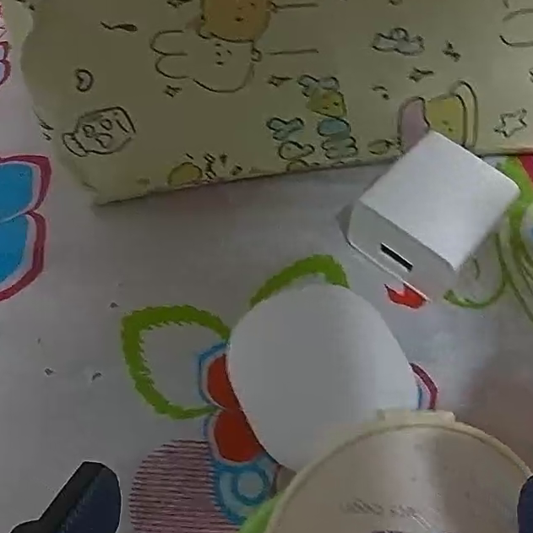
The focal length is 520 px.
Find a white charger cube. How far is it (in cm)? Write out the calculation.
Pixel: (419, 223)
Opposite edges: (380, 177), (478, 247)
Apparent size = √((478 − 380)² + (247 − 177)²) = 120 px
Actual size ≈ 3.8 cm
Distance from the camera = focal length × actual size ÷ apparent size = 520 × 3.8 ÷ 120 = 16.5 cm
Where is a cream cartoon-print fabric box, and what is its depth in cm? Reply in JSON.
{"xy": [198, 28], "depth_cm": 11.8}
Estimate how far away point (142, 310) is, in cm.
16.3
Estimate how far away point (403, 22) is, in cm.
13.0
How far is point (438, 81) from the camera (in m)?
0.153
